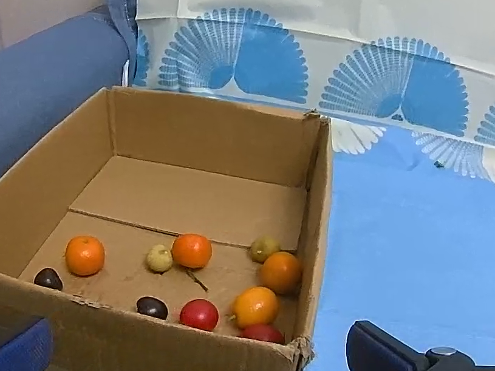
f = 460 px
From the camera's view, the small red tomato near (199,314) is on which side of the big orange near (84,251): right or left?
right
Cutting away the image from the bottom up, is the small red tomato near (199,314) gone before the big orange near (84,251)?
yes
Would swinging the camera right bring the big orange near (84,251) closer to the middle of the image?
no
